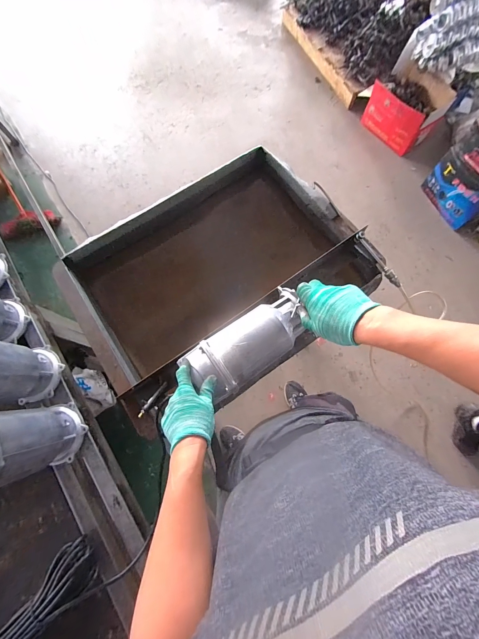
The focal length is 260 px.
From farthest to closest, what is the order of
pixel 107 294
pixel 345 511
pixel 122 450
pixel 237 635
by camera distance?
pixel 122 450
pixel 107 294
pixel 345 511
pixel 237 635

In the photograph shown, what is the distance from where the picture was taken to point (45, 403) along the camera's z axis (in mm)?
663

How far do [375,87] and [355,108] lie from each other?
0.979 feet

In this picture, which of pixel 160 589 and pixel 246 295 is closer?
pixel 160 589

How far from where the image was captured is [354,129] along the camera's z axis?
6.229 feet

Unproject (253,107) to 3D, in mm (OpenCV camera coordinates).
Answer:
(104, -1607, 2004)

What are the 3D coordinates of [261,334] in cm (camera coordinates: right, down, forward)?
(4.7, 3.2, 55.2)

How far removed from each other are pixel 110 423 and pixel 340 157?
220.8cm

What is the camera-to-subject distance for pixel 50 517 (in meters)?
0.586

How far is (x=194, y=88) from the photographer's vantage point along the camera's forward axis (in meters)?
2.074

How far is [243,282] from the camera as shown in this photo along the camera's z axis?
1021 millimetres

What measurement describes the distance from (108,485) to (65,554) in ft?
0.409

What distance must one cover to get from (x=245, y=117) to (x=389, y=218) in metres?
1.234

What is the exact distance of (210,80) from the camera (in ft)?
6.832

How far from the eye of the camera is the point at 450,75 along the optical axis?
162.9 centimetres

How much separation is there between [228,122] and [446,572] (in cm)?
236.2

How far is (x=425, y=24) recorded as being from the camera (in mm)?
1539

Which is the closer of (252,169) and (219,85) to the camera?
(252,169)

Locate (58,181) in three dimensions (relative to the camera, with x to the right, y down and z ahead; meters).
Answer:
(-1.261, -0.960, 1.843)

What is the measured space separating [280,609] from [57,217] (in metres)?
2.153

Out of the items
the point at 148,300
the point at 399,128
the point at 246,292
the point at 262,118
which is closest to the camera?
the point at 148,300

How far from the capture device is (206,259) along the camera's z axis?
974mm

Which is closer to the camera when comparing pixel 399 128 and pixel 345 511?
pixel 345 511
